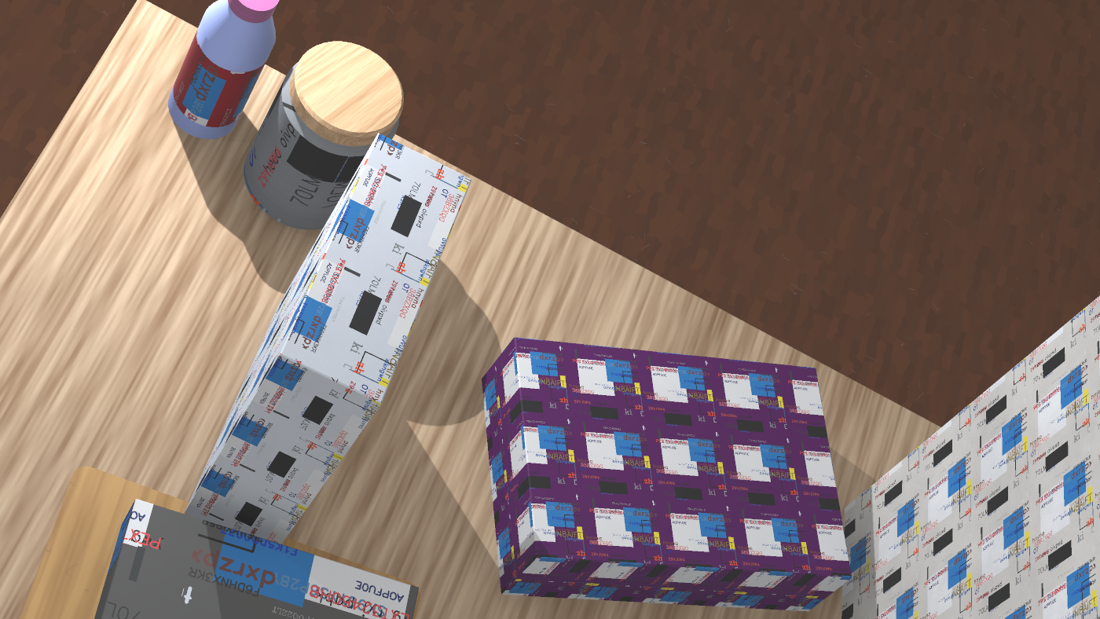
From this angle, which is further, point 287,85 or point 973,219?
point 973,219

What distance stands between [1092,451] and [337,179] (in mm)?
498

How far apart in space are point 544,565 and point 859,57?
5.272 ft

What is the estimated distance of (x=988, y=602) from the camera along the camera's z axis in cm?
129.1

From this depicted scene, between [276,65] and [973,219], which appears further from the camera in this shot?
[973,219]

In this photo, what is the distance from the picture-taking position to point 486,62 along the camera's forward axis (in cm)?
258.5

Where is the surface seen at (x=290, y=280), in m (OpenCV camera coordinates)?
(-0.170, -0.019, 1.435)

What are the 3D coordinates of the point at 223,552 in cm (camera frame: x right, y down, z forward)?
(-19.0, 14.2, 128.0)

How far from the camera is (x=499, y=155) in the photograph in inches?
99.44

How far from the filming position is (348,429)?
1.197 meters

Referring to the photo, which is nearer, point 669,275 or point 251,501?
point 251,501

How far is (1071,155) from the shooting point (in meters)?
2.887

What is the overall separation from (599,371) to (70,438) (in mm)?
337

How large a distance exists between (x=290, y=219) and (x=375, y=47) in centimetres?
111.9

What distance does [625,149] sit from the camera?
2.602m

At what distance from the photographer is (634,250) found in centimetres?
253.3

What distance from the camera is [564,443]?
138.0cm
